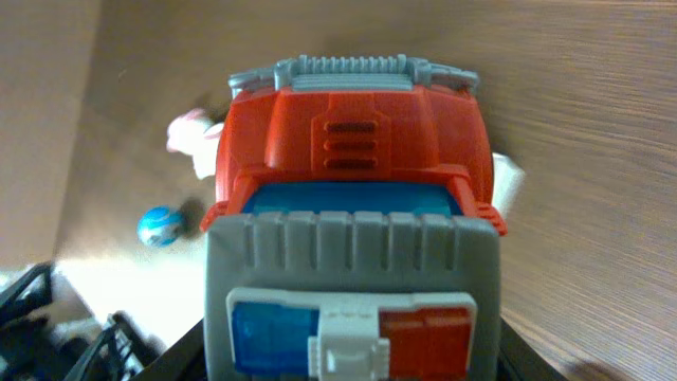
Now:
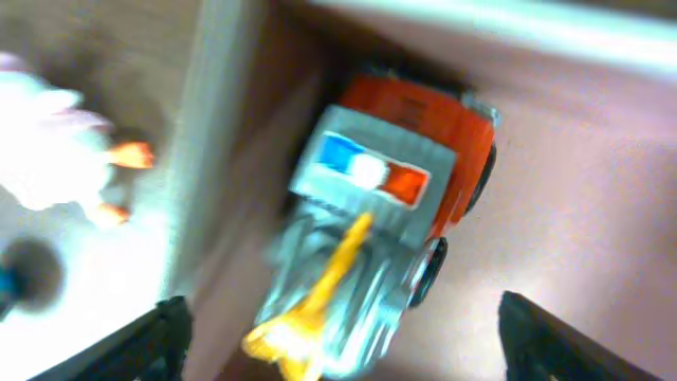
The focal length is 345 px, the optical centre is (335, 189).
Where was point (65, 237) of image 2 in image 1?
[209, 196]
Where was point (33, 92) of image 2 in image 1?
[207, 125]
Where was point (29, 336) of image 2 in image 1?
[185, 250]
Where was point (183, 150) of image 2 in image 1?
hidden
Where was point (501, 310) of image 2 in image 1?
on the gripper
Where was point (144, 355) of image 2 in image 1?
on the gripper
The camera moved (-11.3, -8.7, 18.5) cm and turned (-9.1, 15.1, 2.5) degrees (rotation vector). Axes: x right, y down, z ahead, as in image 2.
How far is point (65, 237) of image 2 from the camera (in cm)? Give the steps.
Match in image 1: (209, 196)
Lens distortion: small
With the camera's turn undone = (209, 196) rotated by (9.1, -15.1, -2.5) degrees = (89, 146)
Shift in y = 146 − 237 = -91 px
Pixels from centre = 146 − 189 = -43 px
Depth = (focal length × move down − pixels from centre × move ahead) / shift = (345 × (-8.7) − (-43) × 18.5) / (-91) = (-3001.5 − (-795.5)) / (-91) = -2206 / (-91) = 24.2 cm
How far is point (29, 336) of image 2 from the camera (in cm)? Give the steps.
Match in image 1: (185, 250)
Lens distortion: small
With the camera's turn undone = (185, 250) rotated by (9.1, -15.1, -2.5) degrees = (66, 209)
Shift in y = 209 − 336 = -127 px
Pixels from centre = 209 − 189 = 20 px
Depth = (focal length × move down − pixels from centre × move ahead) / shift = (345 × (-8.7) − 20 × 18.5) / (-127) = (-3001.5 − 370) / (-127) = -3371.5 / (-127) = 26.5 cm
